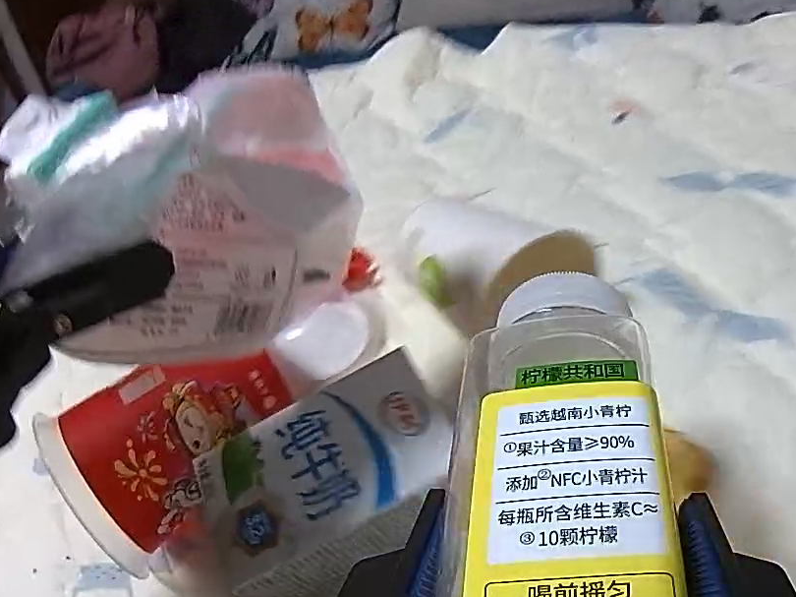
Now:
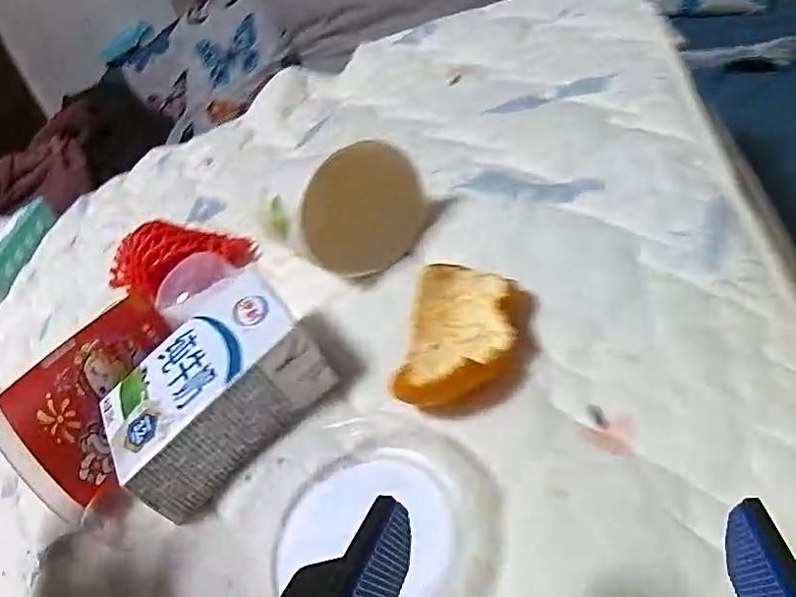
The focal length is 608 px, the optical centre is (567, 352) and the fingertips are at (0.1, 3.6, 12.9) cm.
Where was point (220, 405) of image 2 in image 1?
[364, 529]
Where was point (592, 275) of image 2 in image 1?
[771, 456]
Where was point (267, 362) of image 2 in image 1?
[423, 487]
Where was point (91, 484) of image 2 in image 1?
[166, 534]
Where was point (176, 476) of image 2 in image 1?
[294, 584]
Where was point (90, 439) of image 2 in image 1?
[175, 496]
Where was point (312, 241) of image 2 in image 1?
[466, 305]
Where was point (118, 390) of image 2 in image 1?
[218, 454]
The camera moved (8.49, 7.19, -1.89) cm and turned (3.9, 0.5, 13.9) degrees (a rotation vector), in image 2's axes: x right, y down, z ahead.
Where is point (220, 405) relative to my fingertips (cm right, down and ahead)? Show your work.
Same point in image 1: (364, 529)
Lens distortion: large, but it has little effect on this depth
Without the rotation = (364, 529) rotated by (-3.9, -0.5, -13.9) degrees = (408, 621)
Shift in y = 621 - 405 = 216 px
Pixels from centre = 621 - 352 = 269 px
Depth = (focal length * move down - pixels from centre * move ahead) / shift = (608 * 7.19 - 269 * (-1.89)) / 216 = (4371.52 - (-508.41)) / 216 = 4879.93 / 216 = 22.6 cm
Right of the camera ≈ -14.6 cm
Down from the camera ≈ 2.3 cm
Offset = (right, down, depth) - fingertips = (-14.6, 2.3, 22.6) - (0.1, 3.6, 12.9) = (-14.7, -1.3, 9.7) cm
Would closing now pinch that exact spot? no
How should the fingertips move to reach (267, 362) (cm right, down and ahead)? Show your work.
Same point in image 1: (423, 487)
Lens distortion: large, but it has little effect on this depth
Without the rotation = (423, 487) rotated by (-3.9, -0.5, -13.9) degrees = (457, 563)
Shift in y = 563 - 362 = 201 px
Pixels from centre = 563 - 352 = 211 px
Depth = (focal length * move down - pixels from centre * move ahead) / shift = (608 * 7.19 - 211 * (-1.89)) / 201 = (4371.52 - (-398.79)) / 201 = 4770.31 / 201 = 23.7 cm
Right of the camera ≈ -12.8 cm
Down from the camera ≈ 0.4 cm
Offset = (right, down, depth) - fingertips = (-12.8, 0.4, 23.7) - (0.1, 3.6, 12.9) = (-12.9, -3.2, 10.8) cm
Would closing now pinch that exact spot? no
